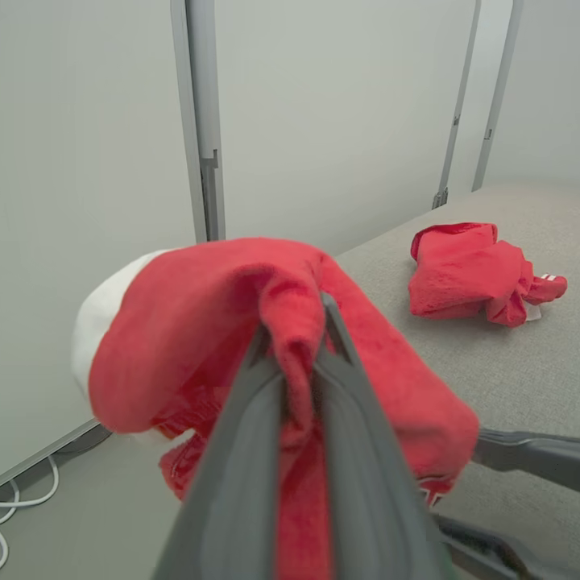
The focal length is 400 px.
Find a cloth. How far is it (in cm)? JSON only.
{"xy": [473, 276], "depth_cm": 44.1}
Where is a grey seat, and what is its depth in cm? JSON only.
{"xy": [552, 375], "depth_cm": 41.7}
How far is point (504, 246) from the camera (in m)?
0.48
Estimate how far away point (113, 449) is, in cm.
74.1
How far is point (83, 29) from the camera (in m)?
0.50
